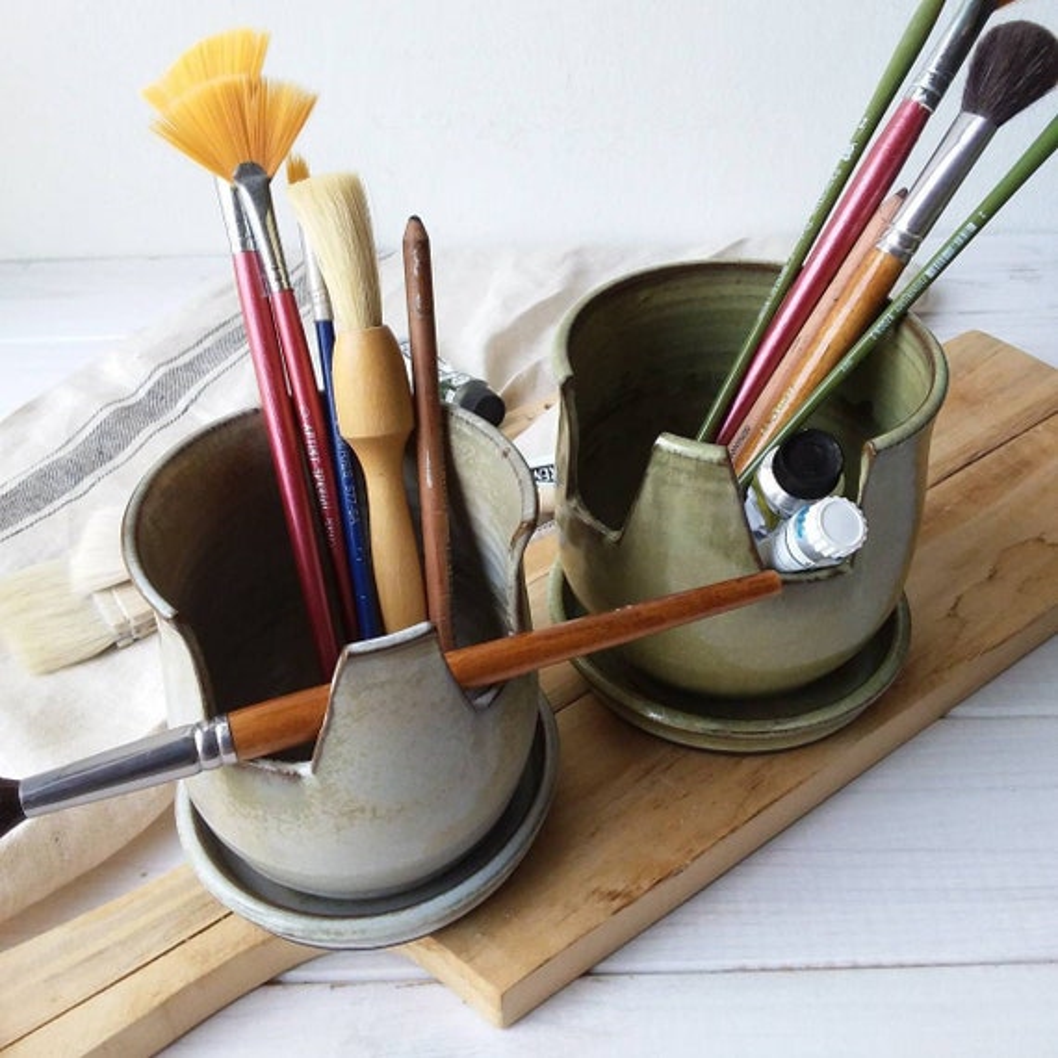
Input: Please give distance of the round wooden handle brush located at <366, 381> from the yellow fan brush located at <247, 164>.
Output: 0.068 metres
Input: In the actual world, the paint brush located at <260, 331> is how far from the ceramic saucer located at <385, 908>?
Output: 0.154 metres
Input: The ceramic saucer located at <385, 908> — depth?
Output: 0.565 metres
